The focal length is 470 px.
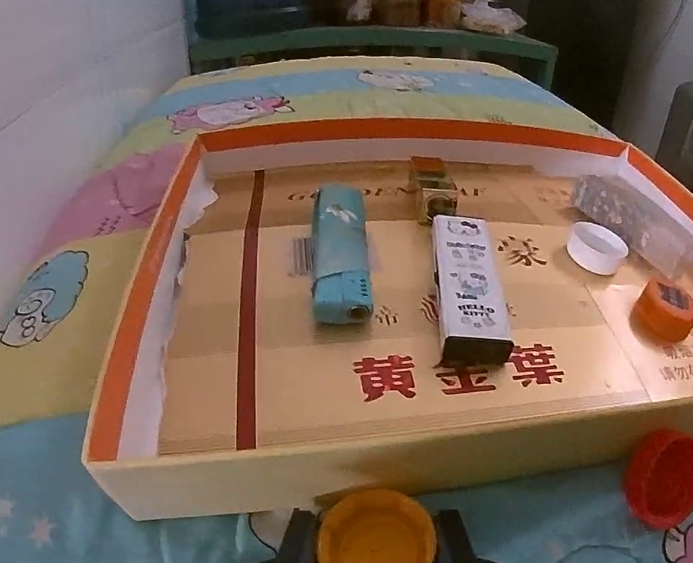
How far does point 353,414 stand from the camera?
14.4 cm

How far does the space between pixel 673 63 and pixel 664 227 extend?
2.168 metres

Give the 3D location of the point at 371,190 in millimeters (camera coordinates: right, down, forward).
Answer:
(13, -52, 264)

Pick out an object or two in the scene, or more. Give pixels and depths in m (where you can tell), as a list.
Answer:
- white Hello Kitty box [470, 286]: 0.173 m
- clear plastic box [629, 213]
- orange bottle cap [376, 550]: 0.103 m
- teal lighter [338, 259]: 0.182 m
- white cap [596, 248]: 0.203 m
- small cube [434, 190]: 0.216 m

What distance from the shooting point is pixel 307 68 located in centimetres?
58.5

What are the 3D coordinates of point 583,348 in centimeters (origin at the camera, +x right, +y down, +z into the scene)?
(9.3, 2.2, 16.7)

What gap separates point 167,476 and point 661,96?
7.937 feet

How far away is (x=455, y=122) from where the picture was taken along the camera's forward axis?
0.936ft

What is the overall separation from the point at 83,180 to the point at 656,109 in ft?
7.602

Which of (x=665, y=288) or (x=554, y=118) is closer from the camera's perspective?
(x=665, y=288)

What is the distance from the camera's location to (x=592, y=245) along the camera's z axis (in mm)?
205

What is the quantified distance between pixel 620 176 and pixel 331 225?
0.239 m

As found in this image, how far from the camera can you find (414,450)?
10.3 cm

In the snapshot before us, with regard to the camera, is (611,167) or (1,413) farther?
(611,167)

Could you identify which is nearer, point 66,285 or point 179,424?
point 179,424

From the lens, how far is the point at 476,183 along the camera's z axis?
27.7 cm

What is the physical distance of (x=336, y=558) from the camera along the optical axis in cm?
10.2

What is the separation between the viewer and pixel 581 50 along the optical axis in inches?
69.58
